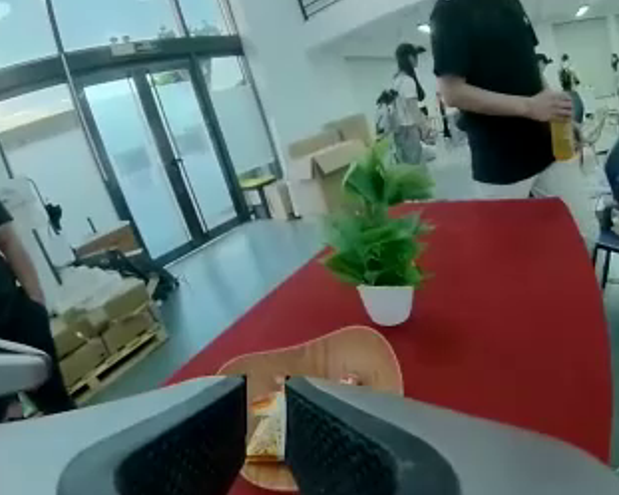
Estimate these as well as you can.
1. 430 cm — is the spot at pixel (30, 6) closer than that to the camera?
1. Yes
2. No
1
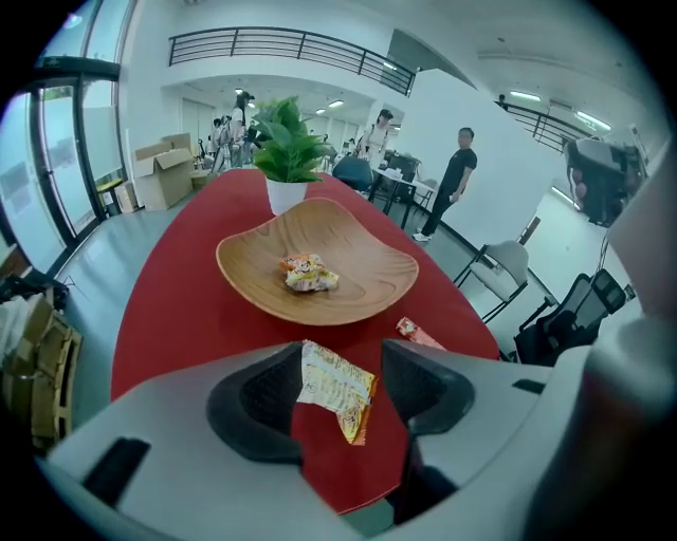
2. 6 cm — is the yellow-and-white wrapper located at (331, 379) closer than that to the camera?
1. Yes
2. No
2
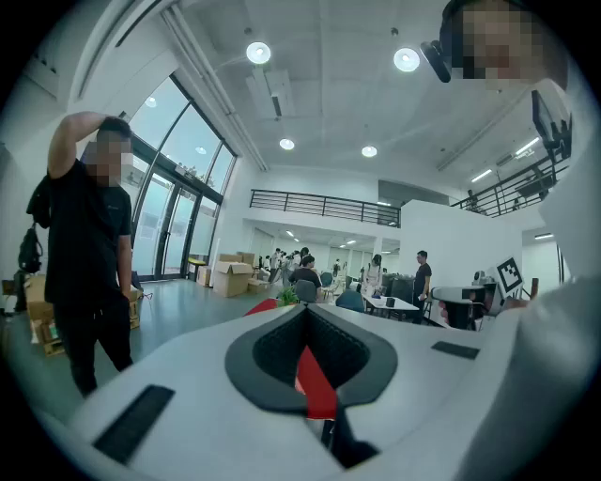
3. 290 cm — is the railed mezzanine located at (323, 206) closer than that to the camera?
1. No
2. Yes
1
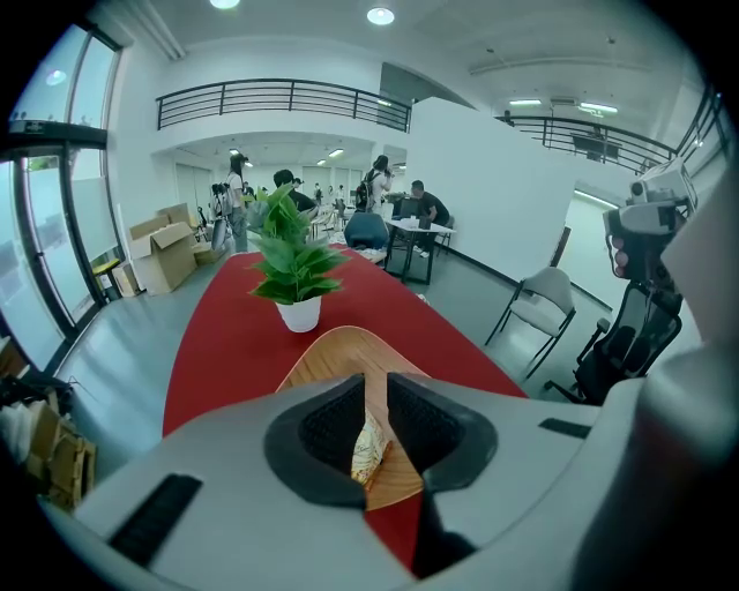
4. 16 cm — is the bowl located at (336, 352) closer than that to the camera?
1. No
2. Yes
1
